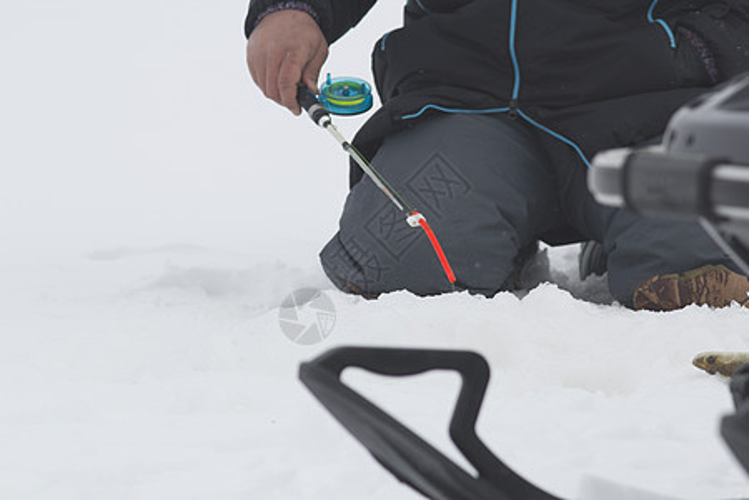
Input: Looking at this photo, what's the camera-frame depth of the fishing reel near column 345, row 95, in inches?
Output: 50.1 inches
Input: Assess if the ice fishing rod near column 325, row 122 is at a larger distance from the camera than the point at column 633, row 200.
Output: yes
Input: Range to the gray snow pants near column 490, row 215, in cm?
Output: 124.2 centimeters
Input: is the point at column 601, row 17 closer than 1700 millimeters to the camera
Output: yes
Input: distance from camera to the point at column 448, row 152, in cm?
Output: 127.3 centimeters
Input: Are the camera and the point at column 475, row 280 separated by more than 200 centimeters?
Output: no
